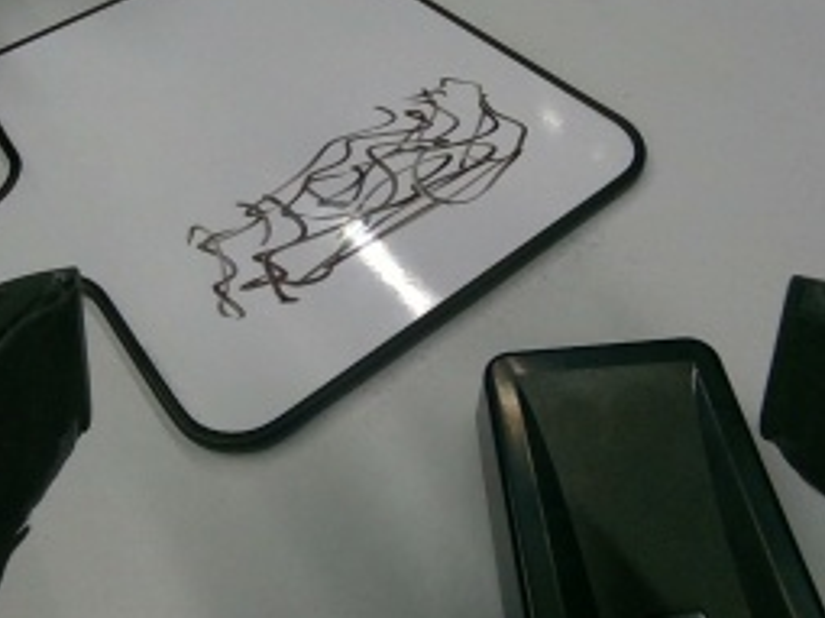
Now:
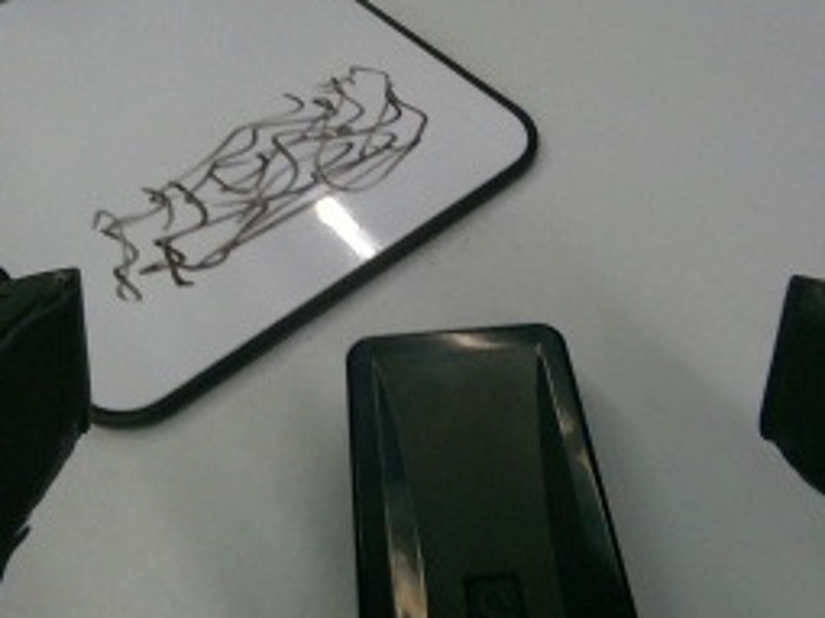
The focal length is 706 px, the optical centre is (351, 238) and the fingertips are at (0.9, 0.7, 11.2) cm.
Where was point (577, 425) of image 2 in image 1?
[746, 448]
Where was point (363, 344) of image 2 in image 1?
[500, 360]
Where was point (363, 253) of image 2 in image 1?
[473, 268]
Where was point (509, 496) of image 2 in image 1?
[681, 522]
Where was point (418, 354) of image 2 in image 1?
[563, 370]
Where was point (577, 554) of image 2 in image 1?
[765, 585]
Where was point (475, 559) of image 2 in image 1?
[652, 587]
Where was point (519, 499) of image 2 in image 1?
[693, 526]
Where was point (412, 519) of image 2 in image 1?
[576, 543]
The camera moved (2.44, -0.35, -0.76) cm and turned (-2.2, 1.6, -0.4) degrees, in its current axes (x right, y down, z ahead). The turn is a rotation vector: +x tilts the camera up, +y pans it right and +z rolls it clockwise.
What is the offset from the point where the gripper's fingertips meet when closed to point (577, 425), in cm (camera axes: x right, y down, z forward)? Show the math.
In image 1: (746, 448)
Lens distortion: small
With the camera's turn undone = (746, 448) rotated by (2.2, -1.6, 0.4) degrees = (715, 419)
Parallax in x = 715 - 577 = 138 px
Pixels from centre = 715 - 351 = 364 px
Depth = (focal length × move right - pixels from centre × move ahead) / parallax = (706 × 2.44 - 364 × (-0.76)) / 138 = (1722.64 - (-276.64)) / 138 = 1999.28 / 138 = 14.5 cm
Right of the camera = (x - centre x) × depth / focal length = (577 - 351) × 14.5 / 706 = 4.6 cm
Down from the camera = (y - centre y) × depth / focal length = (425 - 238) × 14.5 / 706 = 3.8 cm
Offset = (right, down, depth) - fingertips = (4.6, 3.8, 14.5) - (0.9, 0.7, 11.2) = (3.7, 3.1, 3.3) cm
Is that point where the fingertips would close? no
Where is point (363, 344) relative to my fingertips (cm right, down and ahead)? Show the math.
In image 1: (500, 360)
Lens distortion: small
With the camera's turn undone = (500, 360) rotated by (2.2, -1.6, 0.4) degrees = (478, 333)
Parallax in x = 478 - 363 = 115 px
Pixels from centre = 478 - 351 = 127 px
Depth = (focal length × move right - pixels from centre × move ahead) / parallax = (706 × 2.44 - 127 × (-0.76)) / 115 = (1722.64 - (-96.52)) / 115 = 1819.16 / 115 = 15.8 cm
Right of the camera = (x - centre x) × depth / focal length = (363 - 351) × 15.8 / 706 = 0.3 cm
Down from the camera = (y - centre y) × depth / focal length = (344 - 238) × 15.8 / 706 = 2.4 cm
Offset = (right, down, depth) - fingertips = (0.3, 2.4, 15.8) - (0.9, 0.7, 11.2) = (-0.6, 1.7, 4.6) cm
Is that point where the fingertips would close? no
